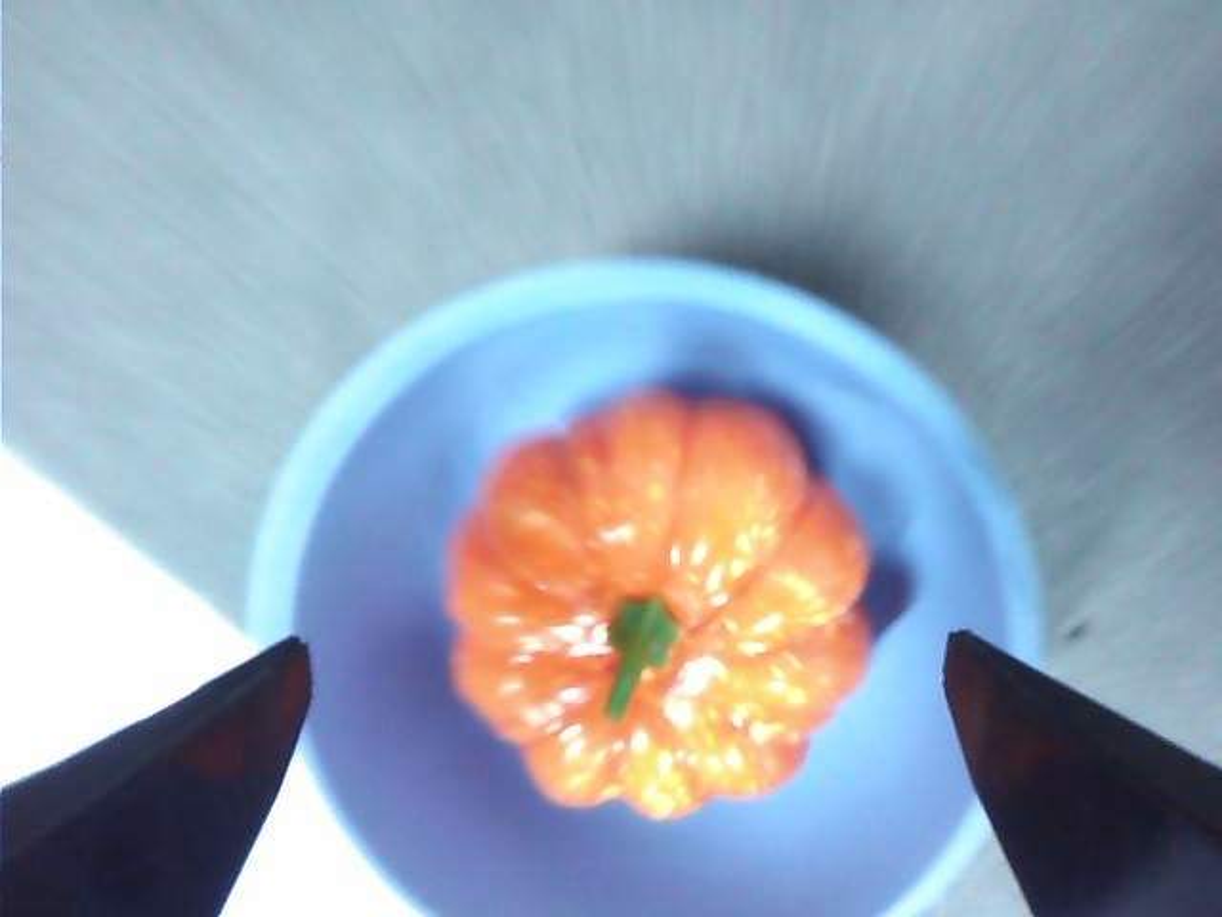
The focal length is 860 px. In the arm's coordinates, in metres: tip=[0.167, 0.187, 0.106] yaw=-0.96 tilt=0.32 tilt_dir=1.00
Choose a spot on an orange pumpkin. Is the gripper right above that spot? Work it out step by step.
Orange pumpkin: at (659, 574)
Going straight down, the gripper lands at: (649, 615)
Gap right in the image ≈ 0.002 m
Gap up in the image ≈ 0.007 m
Image right, in the arm's axes = (cos(yaw), sin(yaw)) = (cos(-0.96), sin(-0.96)) = (0.574, -0.819)
Image up, in the arm's axes = (-sin(yaw), cos(yaw)) = (0.819, 0.574)
Move = gap right × image right + gap up × image up = 0.002 × (0.574, -0.819) + 0.007 × (0.819, 0.574) = (0.007, 0.002) m
Goal = tip + move = (0.167, 0.187) + (0.007, 0.002) = (0.174, 0.189) m
Length of the move = √(0.007² + 0.002²) = 0.007 m
Lined up (within 0.02 m)? 0.007 < 0.02, so yes
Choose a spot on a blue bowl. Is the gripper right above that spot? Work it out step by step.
Blue bowl: at (875, 826)
Going straight down, the gripper lands at: (649, 615)
Gap right in the image ≈ 0.044 m
Gap up in the image ≈ -0.048 m
Image right, in the arm's axes = (cos(yaw), sin(yaw)) = (cos(-0.96), sin(-0.96)) = (0.574, -0.819)
Image up, in the arm's axes = (-sin(yaw), cos(yaw)) = (0.819, 0.574)
Move = gap right × image right + gap up × image up = 0.044 × (0.574, -0.819) + (-0.048) × (0.819, 0.574) = (-0.014, -0.064) m
Goal = tip + move = (0.167, 0.187) + (-0.014, -0.064) = (0.153, 0.123) m
Length of the move = √((-0.014)² + (-0.064)²) = 0.066 m
Lined up (within 0.02 m)? 0.066 ≥ 0.02, so no
